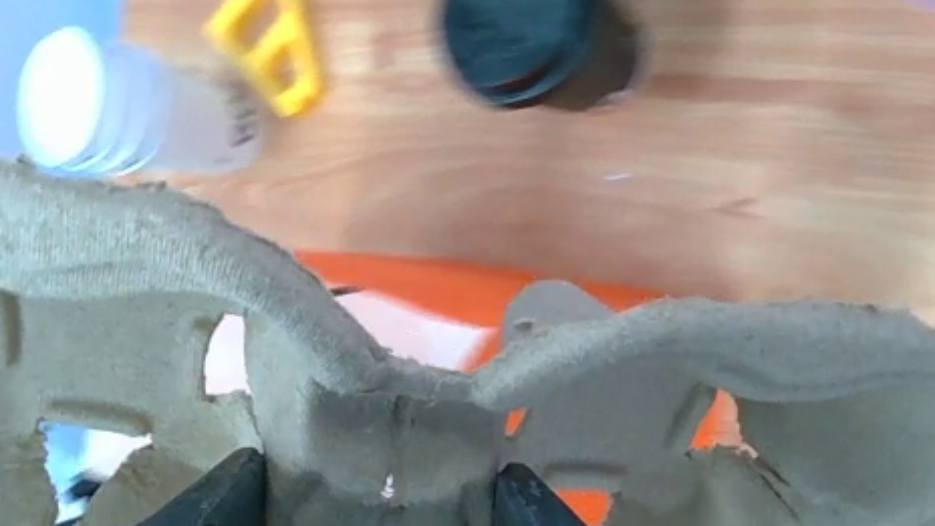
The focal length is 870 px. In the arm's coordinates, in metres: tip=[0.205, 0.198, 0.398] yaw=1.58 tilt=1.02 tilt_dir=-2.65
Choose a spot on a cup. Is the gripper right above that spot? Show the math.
Cup: pixel (545, 49)
Going straight down, the gripper lands at: (379, 466)
Offset right in the picture ≈ -0.112 m (measured parallel to the ground, though from here the point appears right of the landing spot)
Offset up in the picture ≈ 0.162 m
Picture right, in the arm's axes = (cos(yaw), sin(yaw)) = (cos(1.58), sin(1.58)) = (-0.009, 1.000)
Picture up, in the arm's axes = (-sin(yaw), cos(yaw)) = (-1.000, -0.009)
Move = offset right × picture right + offset up × picture up = -0.112 × (-0.009, 1.000) + 0.162 × (-1.000, -0.009) = (-0.161, -0.113) m
Goal = tip + move = (0.205, 0.198) + (-0.161, -0.113) = (0.044, 0.085) m
Length of the move = √((-0.161)² + (-0.113)²) = 0.197 m
Lined up (within 0.02 m)? 0.197 ≥ 0.02, so no
